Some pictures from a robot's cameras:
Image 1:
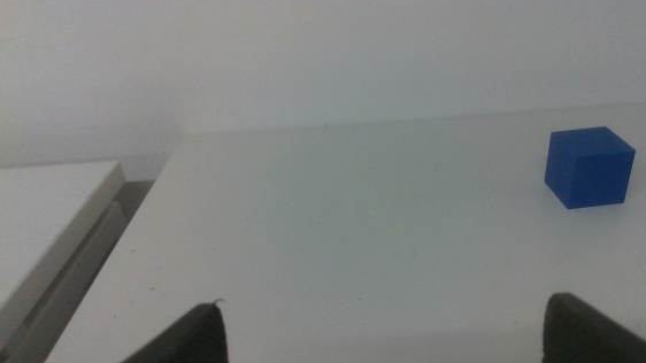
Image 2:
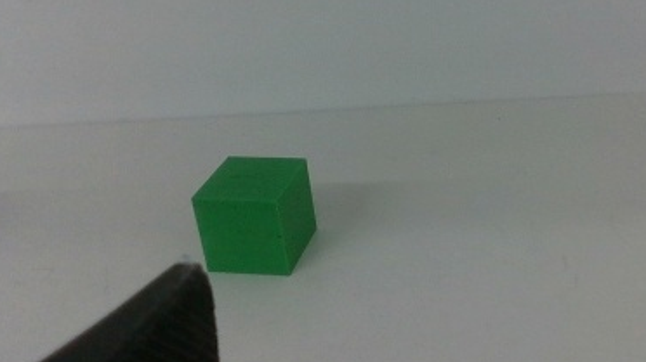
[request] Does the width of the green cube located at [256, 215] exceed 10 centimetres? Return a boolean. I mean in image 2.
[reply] false
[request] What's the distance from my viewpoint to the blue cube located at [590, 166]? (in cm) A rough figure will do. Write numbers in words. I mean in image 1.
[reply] forty-two centimetres
